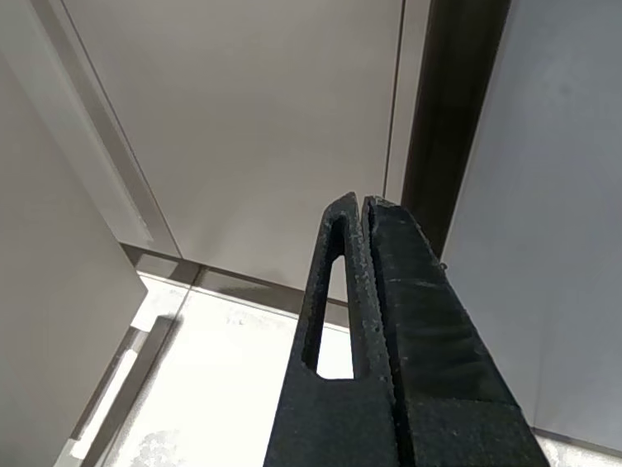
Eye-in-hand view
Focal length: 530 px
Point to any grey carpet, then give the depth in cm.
Not in the image.
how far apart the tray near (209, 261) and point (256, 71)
Not found.
